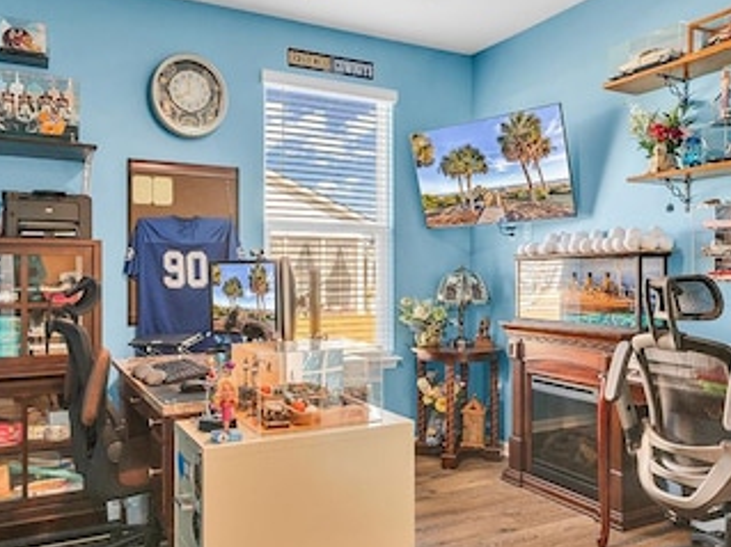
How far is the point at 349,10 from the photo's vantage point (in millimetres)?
4284

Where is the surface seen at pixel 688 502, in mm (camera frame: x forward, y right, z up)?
(2434, 1213, -857)

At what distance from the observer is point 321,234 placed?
467 centimetres

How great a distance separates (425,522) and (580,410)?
1061 mm

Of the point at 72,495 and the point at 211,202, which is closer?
the point at 72,495

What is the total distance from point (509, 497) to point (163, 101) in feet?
10.1

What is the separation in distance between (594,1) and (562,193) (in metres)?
1.18

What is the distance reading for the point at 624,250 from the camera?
356 centimetres

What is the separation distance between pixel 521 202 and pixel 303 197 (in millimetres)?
1462

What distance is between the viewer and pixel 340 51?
467 centimetres

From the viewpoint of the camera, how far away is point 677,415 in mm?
2520

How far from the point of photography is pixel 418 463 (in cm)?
445

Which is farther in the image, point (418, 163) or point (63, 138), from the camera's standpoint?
point (418, 163)

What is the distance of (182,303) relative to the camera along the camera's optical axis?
4109mm

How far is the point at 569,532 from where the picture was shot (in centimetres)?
325

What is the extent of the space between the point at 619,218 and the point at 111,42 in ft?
10.3

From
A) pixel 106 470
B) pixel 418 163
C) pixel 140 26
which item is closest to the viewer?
pixel 106 470

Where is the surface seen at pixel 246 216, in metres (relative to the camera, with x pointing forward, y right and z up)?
(4.36, -0.75, 0.37)

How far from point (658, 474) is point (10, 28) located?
12.7 ft

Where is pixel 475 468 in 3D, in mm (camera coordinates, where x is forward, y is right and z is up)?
(4373, 735, -1285)

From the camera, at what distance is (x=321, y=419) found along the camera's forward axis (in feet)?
6.88

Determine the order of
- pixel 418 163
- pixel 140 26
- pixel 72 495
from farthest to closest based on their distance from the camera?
pixel 418 163 > pixel 140 26 > pixel 72 495

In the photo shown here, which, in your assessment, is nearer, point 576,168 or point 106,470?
point 106,470
